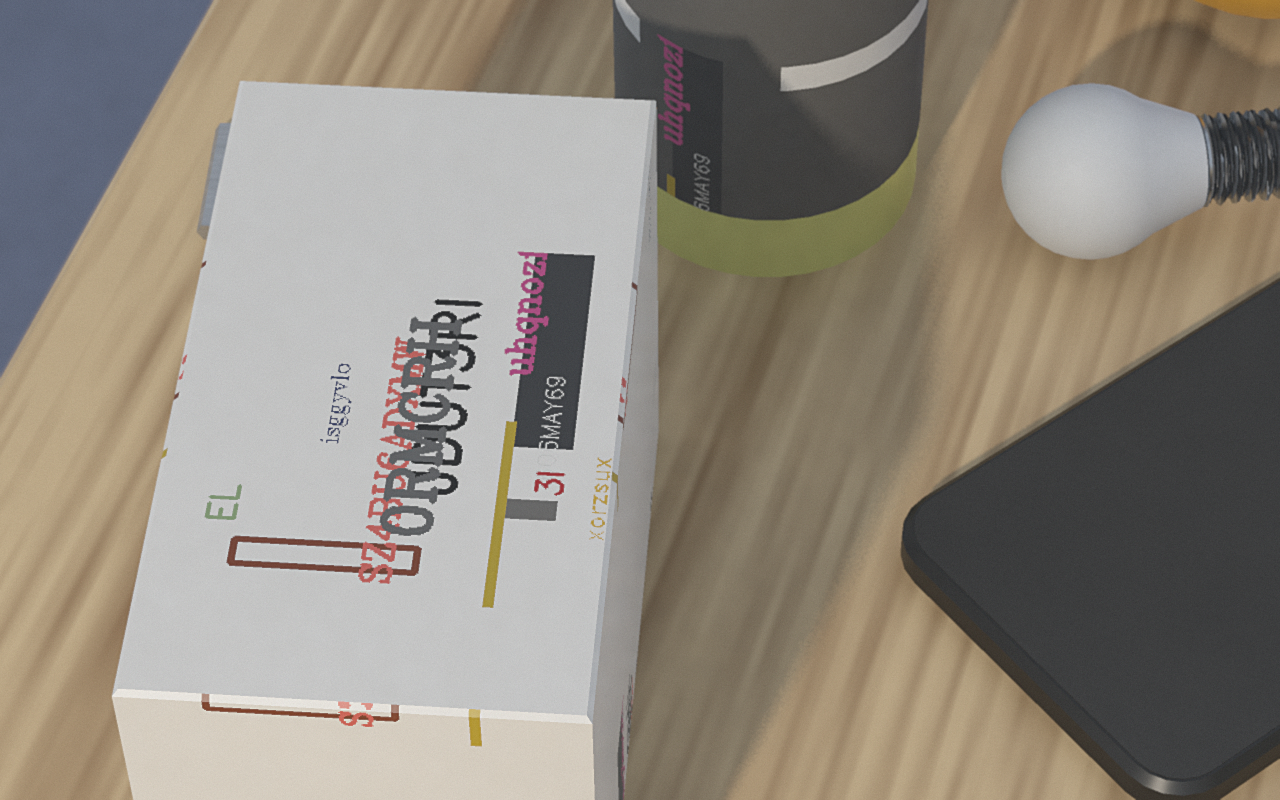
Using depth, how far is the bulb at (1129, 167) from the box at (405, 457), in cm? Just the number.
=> 17.1
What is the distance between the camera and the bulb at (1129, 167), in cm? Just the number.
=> 62.9
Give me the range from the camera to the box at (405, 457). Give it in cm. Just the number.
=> 51.7
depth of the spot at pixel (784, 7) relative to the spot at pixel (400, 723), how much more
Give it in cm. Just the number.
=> 10.7
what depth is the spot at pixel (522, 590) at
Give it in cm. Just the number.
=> 50.1
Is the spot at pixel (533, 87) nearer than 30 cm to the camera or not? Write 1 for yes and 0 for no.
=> 0
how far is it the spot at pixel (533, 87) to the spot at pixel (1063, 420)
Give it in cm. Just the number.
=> 12.9
